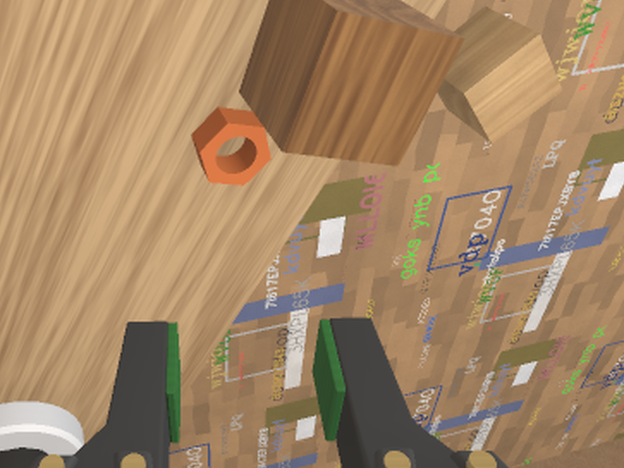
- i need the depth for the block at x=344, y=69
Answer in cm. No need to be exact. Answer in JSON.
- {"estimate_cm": 23}
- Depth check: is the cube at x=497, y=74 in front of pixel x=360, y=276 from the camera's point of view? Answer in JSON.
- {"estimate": true}
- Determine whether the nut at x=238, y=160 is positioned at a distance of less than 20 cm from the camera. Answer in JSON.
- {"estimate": false}
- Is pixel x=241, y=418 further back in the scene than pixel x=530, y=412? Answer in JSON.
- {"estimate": false}
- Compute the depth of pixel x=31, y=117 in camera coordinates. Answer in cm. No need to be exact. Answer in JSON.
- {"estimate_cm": 25}
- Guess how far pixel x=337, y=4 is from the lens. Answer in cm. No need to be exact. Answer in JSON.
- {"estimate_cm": 23}
